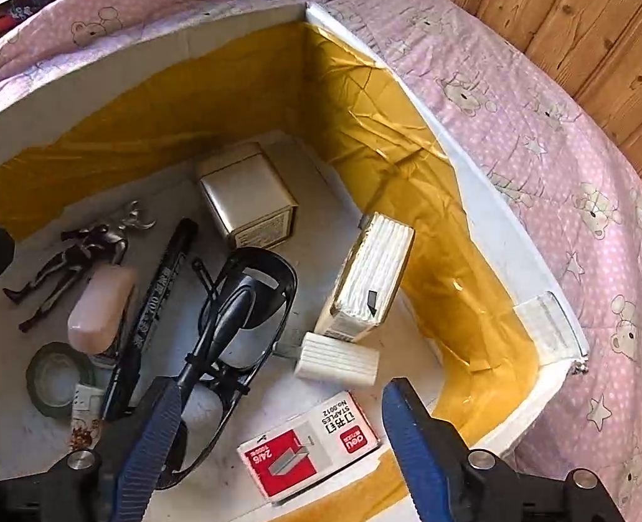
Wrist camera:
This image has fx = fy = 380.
Which is closer to where the photo was taken from, point 289,90 or point 449,94?
Answer: point 289,90
Relative to the camera, is point 551,65 nearer than point 146,137? (yes/no)
Answer: no
point 207,331 further than 0.32 metres from cam
(yes/no)
Answer: no
Is point 426,344 nearer than 0.12 metres to the camera or not? (yes/no)
Answer: no
